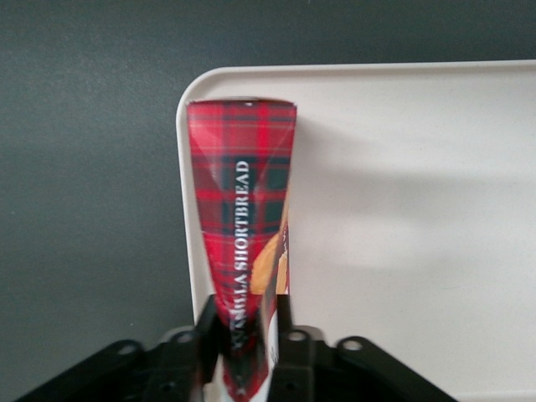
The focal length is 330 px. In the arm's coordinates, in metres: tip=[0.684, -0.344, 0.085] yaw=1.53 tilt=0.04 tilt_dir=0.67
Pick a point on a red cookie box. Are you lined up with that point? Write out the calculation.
Red cookie box: at (243, 243)
Where the gripper would land: (246, 309)
Error right in the picture ~ 0.001 m
Error up in the picture ~ 0.046 m
Picture right, in the arm's axes = (cos(yaw), sin(yaw)) = (cos(1.53), sin(1.53)) = (0.041, 0.999)
Picture up, in the arm's axes = (-sin(yaw), cos(yaw)) = (-0.999, 0.041)
Move = error right * picture right + error up * picture up = 0.001 * (0.041, 0.999) + 0.046 * (-0.999, 0.041) = (-0.046, 0.003) m
Target = tip + move = (0.684, -0.344) + (-0.046, 0.003) = (0.638, -0.341) m
Distance to move = sqrt((-0.046)**2 + 0.003**2) = 0.046 m
Lined up (within 0.02 m)? 0.046 >= 0.02, so no
